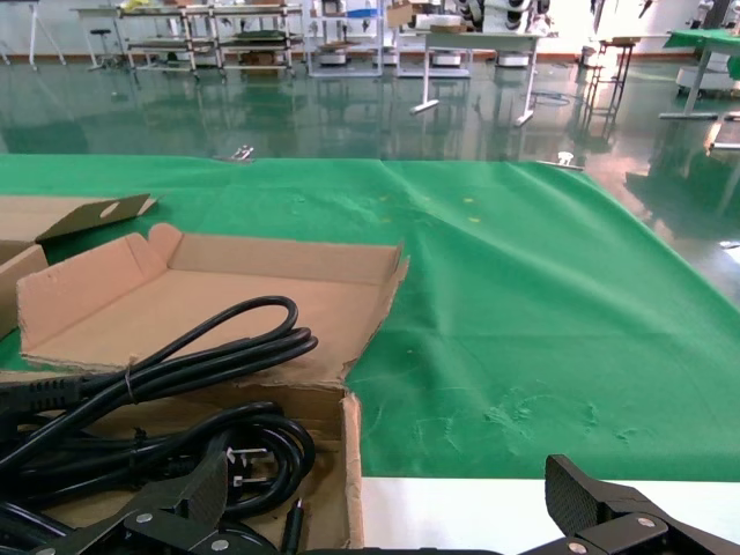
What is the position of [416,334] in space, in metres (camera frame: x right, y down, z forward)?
(0.036, 0.045, 0.370)

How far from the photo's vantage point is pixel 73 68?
3852mm

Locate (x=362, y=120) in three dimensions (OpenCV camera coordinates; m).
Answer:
(-0.059, -0.974, 2.783)

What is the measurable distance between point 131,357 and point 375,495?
17.6 cm

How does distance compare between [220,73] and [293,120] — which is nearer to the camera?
[293,120]

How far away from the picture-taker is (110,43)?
3.67 m

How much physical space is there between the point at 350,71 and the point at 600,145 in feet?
6.49

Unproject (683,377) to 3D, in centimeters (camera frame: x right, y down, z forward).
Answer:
(22.5, 7.1, 32.4)

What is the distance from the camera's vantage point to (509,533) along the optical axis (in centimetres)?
23.5

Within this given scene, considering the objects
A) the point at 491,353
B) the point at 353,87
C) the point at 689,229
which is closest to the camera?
the point at 491,353

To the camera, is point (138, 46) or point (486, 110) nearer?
point (486, 110)

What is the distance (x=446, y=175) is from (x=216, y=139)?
2291 millimetres

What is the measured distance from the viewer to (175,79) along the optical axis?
3.60 meters

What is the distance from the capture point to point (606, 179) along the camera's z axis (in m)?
2.09

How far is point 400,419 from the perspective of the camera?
0.987ft

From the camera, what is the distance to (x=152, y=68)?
3748mm

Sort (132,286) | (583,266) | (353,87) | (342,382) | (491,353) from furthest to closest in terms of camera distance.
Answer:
(353,87) → (583,266) → (132,286) → (491,353) → (342,382)

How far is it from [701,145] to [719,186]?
0.54m

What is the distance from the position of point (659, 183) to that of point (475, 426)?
7.281ft

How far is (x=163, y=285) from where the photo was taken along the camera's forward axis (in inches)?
16.20

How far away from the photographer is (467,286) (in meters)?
0.42

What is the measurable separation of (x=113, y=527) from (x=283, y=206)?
492mm

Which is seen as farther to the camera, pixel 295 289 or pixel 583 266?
pixel 583 266
